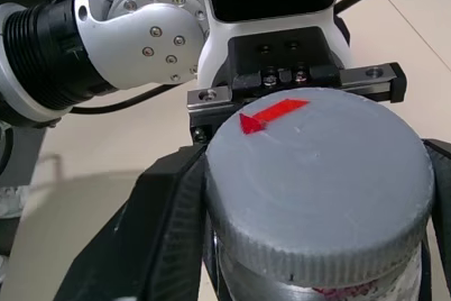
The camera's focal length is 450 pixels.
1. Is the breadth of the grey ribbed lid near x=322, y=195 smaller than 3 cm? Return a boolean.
false
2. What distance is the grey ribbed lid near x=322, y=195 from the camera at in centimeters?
Roughly 8.4 cm from the viewpoint.
